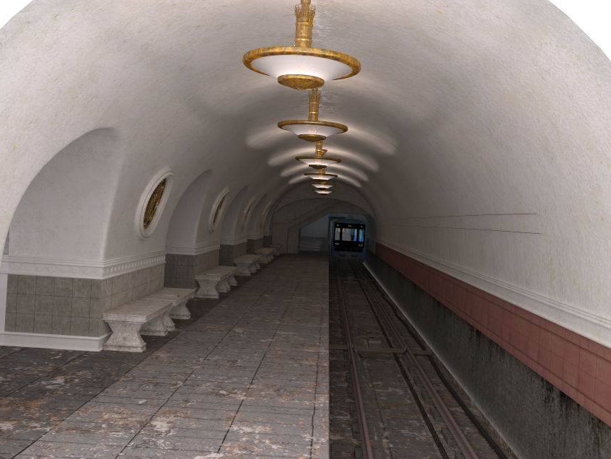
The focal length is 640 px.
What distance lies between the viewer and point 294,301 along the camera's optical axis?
15.1m

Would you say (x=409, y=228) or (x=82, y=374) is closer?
(x=82, y=374)

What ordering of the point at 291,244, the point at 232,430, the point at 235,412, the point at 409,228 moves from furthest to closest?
the point at 291,244 → the point at 409,228 → the point at 235,412 → the point at 232,430

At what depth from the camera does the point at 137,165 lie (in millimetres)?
8863

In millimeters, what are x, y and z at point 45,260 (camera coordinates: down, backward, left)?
(415, -8745, 3525)

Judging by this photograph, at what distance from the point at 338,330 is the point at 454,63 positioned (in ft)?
38.6

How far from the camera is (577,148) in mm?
5515

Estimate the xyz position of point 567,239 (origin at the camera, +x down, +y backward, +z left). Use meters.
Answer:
(0.11, -6.54, -2.70)

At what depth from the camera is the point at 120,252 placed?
945 cm

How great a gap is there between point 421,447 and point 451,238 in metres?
5.04

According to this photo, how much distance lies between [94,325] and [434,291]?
8512mm

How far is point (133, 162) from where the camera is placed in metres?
8.63

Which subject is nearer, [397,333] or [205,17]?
[205,17]

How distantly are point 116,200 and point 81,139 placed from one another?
1131 mm

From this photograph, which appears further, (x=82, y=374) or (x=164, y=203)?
(x=164, y=203)

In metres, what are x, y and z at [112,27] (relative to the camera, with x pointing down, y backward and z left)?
(-1.69, -5.36, 1.61)

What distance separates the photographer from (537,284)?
7.65 meters

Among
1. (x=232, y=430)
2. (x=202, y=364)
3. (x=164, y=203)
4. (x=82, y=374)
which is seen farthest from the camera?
(x=164, y=203)

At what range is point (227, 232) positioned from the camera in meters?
20.7

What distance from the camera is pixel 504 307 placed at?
29.7 feet

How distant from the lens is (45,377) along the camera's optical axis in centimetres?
730

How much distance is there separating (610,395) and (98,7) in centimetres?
536

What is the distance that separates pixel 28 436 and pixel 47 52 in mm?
3154
